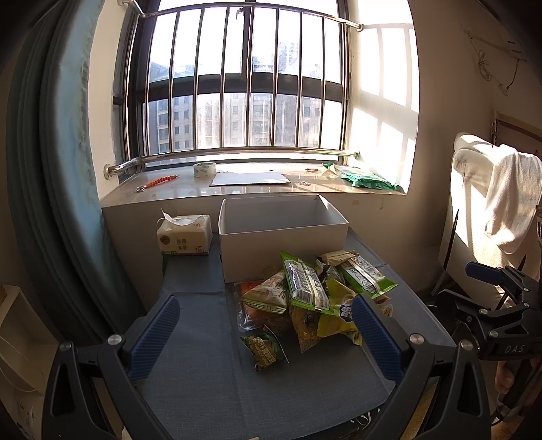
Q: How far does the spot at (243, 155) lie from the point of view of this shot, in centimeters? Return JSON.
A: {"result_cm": 108.8}
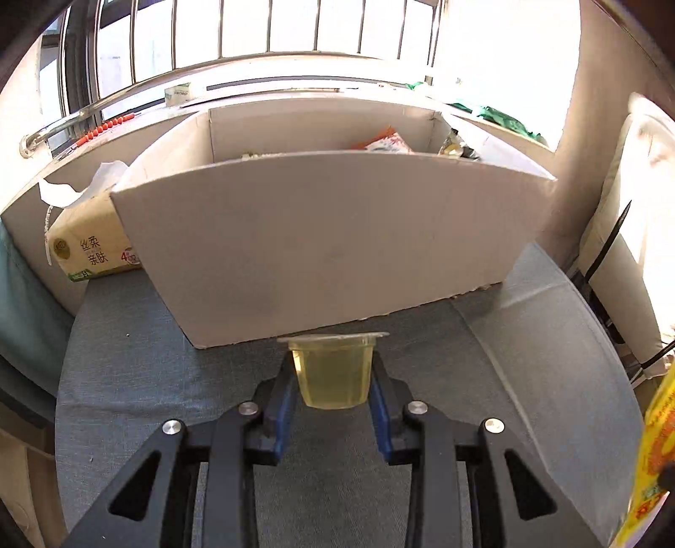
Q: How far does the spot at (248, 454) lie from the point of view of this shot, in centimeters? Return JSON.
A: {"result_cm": 6.3}
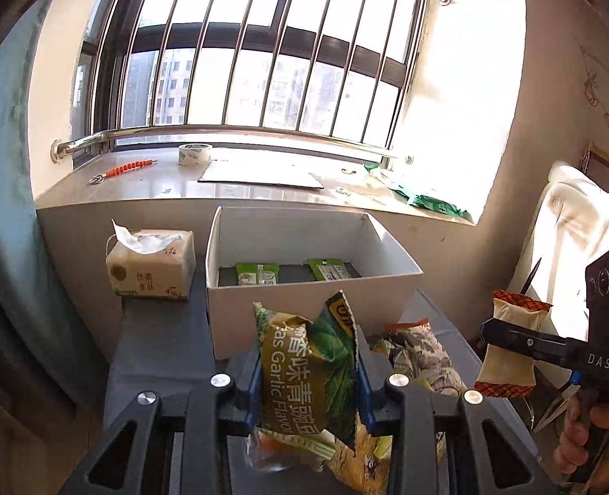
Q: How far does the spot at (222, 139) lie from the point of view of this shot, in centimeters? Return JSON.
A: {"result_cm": 87.8}
